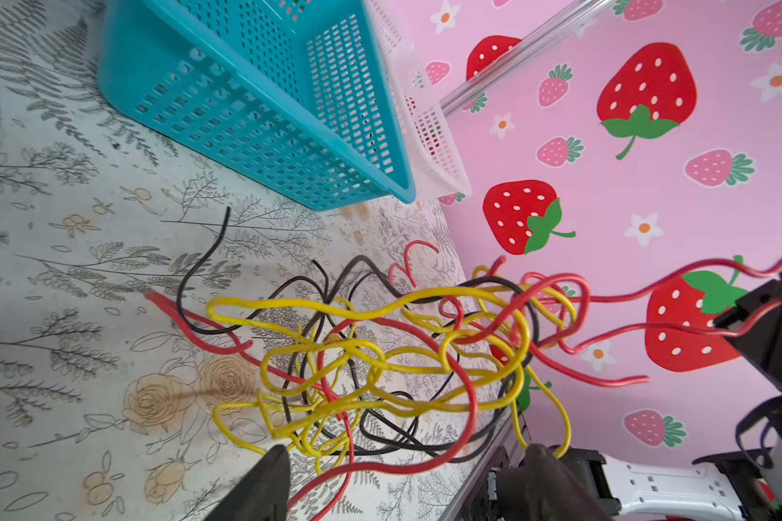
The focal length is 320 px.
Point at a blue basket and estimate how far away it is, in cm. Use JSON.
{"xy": [243, 64], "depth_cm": 17.1}
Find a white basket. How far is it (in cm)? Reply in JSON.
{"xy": [440, 177], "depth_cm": 48.4}
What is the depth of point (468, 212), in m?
0.836
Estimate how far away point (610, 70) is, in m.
0.697
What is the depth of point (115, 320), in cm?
17.4
